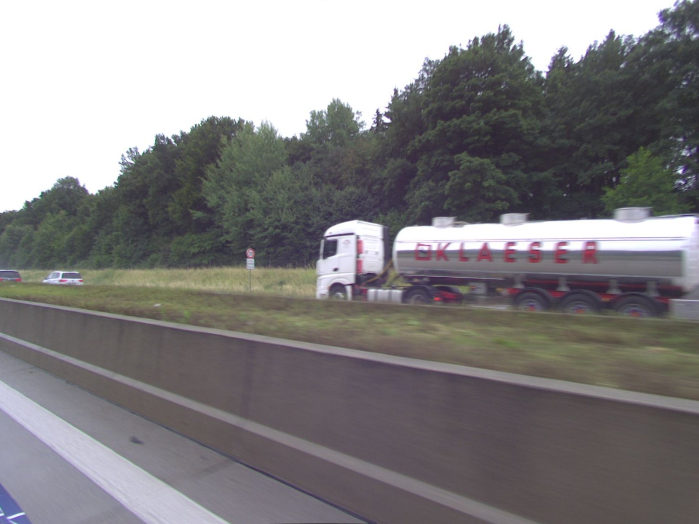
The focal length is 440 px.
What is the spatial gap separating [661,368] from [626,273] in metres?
11.5

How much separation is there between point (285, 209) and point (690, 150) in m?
40.1

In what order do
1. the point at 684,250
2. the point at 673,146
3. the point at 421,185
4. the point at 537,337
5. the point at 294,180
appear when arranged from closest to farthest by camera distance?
the point at 537,337
the point at 684,250
the point at 673,146
the point at 421,185
the point at 294,180

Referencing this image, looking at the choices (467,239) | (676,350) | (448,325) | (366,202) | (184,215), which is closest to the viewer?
(676,350)

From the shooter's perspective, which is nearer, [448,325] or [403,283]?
[448,325]

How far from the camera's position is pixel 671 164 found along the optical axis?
3460cm

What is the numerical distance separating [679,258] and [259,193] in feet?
186

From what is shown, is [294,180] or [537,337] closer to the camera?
[537,337]

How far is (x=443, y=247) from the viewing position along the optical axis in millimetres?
15723

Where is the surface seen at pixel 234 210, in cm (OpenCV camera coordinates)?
(-1588, -693, 5947)

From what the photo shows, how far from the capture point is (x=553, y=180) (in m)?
40.6

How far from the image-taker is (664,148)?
119 ft

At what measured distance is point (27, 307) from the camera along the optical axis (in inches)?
282

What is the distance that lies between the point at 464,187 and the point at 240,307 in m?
35.1

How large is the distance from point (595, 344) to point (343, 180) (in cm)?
5544

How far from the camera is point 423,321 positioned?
4653 millimetres

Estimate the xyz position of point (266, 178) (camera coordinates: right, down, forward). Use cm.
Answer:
(-1051, -1030, 5464)

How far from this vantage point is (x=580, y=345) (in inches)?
129

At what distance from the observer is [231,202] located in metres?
59.7

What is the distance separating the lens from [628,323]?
4151 millimetres

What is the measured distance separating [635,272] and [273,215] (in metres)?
49.0

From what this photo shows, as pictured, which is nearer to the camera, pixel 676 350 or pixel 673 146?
pixel 676 350

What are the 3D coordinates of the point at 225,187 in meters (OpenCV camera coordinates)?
(-18.43, -10.72, 63.55)
